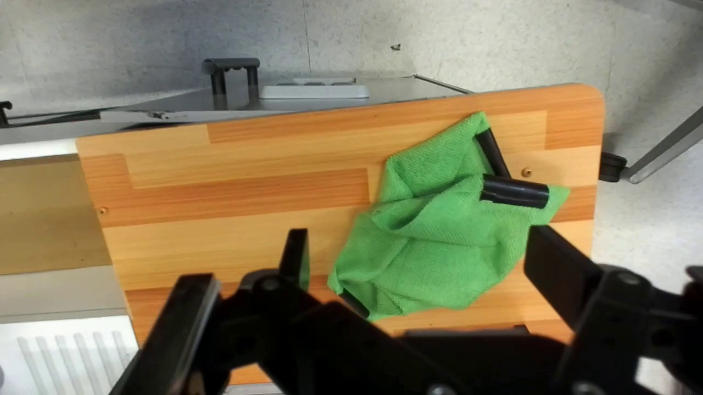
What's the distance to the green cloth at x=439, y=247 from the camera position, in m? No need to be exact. I'd estimate 0.32 m.
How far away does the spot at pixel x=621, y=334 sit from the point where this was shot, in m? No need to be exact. I'd say 0.09 m.
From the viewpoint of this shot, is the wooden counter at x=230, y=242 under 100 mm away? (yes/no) No
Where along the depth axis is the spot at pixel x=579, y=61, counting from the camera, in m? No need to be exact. It's 0.88 m away.
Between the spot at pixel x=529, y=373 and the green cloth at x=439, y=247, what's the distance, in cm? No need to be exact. Roughly 23 cm.
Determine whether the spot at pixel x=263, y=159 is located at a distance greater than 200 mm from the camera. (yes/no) Yes
